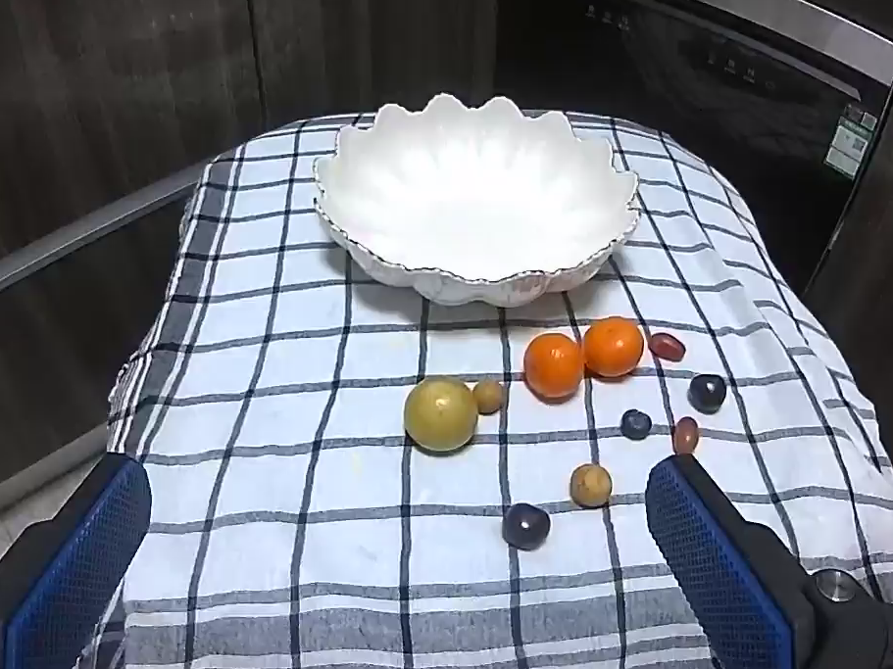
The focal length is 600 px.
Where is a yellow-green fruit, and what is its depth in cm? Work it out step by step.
Position in the image: (442, 415)
Endpoints: (441, 376), (441, 453)
Apparent span = 453 - 376 = 77 px
Real span ~ 5.0 cm
Distance from the camera = focal length * real span / apparent span = 600 * 5.0 / 77 = 39.0 cm
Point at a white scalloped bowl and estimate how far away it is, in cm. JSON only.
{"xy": [474, 200], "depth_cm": 58.6}
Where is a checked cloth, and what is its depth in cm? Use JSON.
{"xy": [308, 562], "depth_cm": 32.2}
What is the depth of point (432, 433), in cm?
36.7
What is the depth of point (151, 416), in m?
0.393
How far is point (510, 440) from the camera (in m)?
0.391
